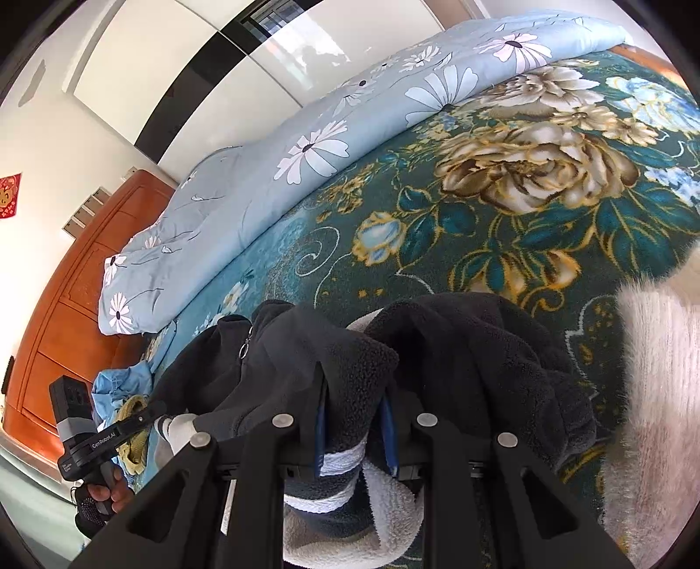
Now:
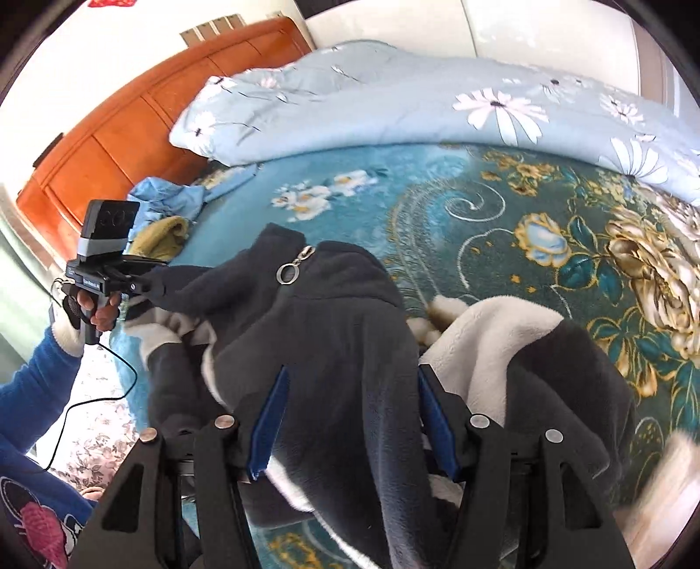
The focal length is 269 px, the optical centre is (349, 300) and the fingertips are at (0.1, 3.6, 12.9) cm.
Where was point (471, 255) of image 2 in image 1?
[323, 300]
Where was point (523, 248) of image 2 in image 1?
[361, 260]
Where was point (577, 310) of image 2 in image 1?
[431, 273]
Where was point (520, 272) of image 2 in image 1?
[365, 284]
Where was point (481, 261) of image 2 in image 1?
[331, 300]
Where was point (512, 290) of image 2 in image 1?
[363, 306]
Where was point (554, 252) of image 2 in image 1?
[390, 240]
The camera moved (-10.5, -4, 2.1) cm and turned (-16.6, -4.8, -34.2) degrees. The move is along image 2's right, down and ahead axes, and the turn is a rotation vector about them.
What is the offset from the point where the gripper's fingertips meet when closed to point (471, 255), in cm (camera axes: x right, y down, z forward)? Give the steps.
Match in image 1: (323, 300)
Lens distortion: too large to triangulate
Depth ≈ 26.0 cm
Right of the camera ≈ 12.9 cm
Down from the camera ≈ -4.8 cm
From the fingertips = (right, down, depth) − fingertips = (12.9, -4.8, 26.0) − (0.1, 3.6, 12.9) = (12.8, -8.4, 13.1) cm
Would closing now pinch that exact spot? no
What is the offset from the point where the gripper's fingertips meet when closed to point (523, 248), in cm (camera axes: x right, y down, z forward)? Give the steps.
Match in image 1: (361, 260)
Lens distortion: too large to triangulate
Depth ≈ 23.9 cm
Right of the camera ≈ 18.5 cm
Down from the camera ≈ -5.6 cm
From the fingertips = (right, down, depth) − fingertips = (18.5, -5.6, 23.9) − (0.1, 3.6, 12.9) = (18.4, -9.2, 11.0) cm
Would closing now pinch that exact spot? no
